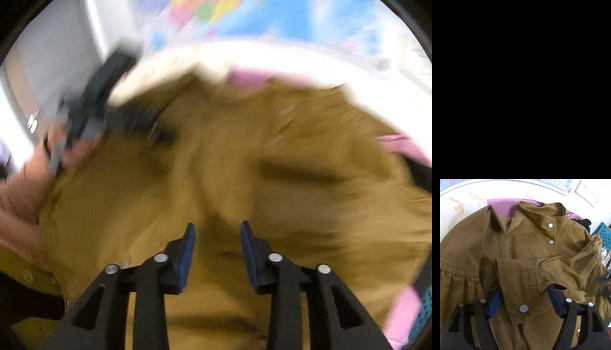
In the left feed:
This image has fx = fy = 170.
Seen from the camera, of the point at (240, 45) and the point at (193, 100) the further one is the point at (240, 45).
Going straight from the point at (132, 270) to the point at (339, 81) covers 449 mm.
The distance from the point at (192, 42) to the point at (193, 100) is 336 mm.
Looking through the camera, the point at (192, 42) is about 405 mm away.
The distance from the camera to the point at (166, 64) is 402 mm.
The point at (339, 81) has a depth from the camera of 239 mm.
